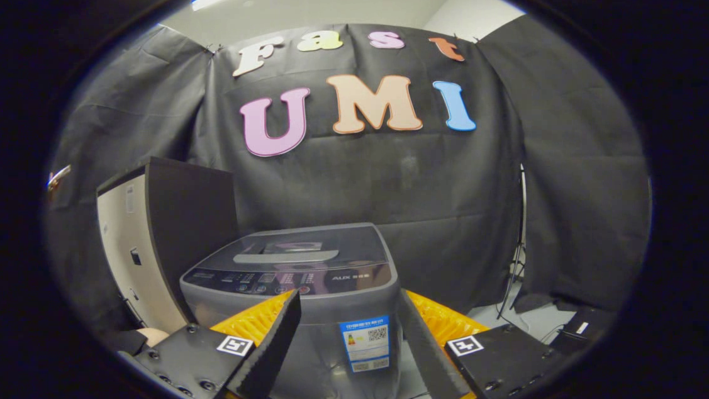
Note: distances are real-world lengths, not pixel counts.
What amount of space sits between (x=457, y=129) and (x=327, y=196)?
584 millimetres

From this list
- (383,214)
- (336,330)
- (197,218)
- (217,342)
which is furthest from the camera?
(383,214)

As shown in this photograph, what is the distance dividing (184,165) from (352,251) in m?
0.38

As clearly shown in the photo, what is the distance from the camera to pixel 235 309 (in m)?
0.20

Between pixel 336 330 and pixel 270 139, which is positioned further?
pixel 270 139

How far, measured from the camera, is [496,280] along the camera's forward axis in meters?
0.75

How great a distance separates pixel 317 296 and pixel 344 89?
746 millimetres

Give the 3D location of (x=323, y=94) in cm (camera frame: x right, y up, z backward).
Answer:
(-11.7, 45.4, -67.7)

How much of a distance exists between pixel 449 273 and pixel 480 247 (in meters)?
0.18

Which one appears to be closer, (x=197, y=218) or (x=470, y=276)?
(x=197, y=218)

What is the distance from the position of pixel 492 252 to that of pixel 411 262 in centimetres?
40.2

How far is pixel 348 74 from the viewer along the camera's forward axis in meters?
0.67

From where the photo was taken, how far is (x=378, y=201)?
700 millimetres

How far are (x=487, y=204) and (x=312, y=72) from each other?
951 millimetres

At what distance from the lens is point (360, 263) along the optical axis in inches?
11.42

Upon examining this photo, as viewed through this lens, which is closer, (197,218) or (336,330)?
(336,330)

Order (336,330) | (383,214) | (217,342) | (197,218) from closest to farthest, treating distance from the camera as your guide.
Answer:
(217,342)
(336,330)
(197,218)
(383,214)

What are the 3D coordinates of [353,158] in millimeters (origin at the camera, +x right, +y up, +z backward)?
(-2, 162, -693)

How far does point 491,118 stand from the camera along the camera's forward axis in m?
0.70

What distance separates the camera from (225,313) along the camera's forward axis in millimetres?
202

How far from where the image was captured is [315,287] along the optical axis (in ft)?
0.77

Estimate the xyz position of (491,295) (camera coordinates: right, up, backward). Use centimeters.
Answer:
(68.7, -53.4, -75.4)

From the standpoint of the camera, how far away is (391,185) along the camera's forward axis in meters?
0.70
